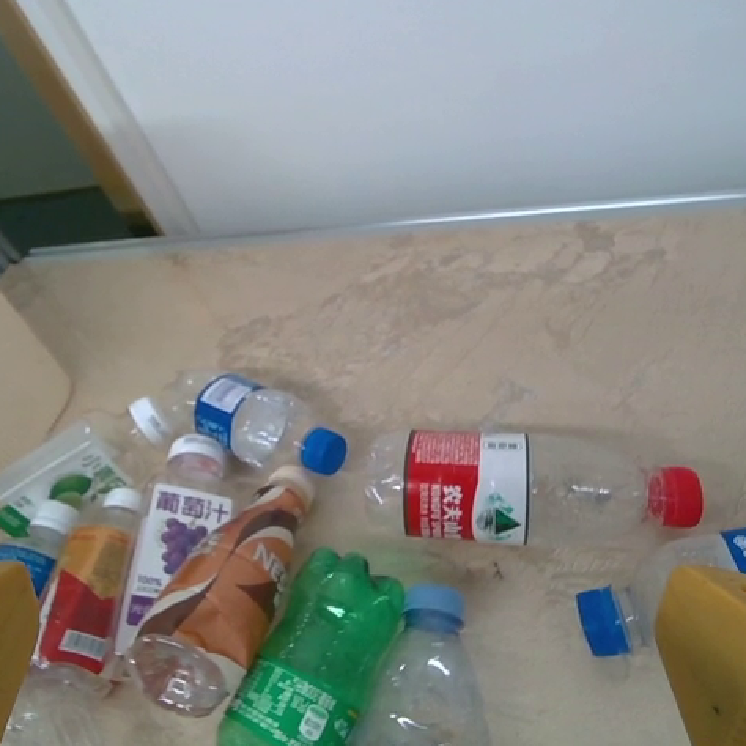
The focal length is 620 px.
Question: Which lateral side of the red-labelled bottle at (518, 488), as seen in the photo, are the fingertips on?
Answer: left

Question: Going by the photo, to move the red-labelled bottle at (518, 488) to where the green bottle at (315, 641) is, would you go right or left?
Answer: left

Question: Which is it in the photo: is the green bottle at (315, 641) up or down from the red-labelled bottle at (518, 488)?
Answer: down

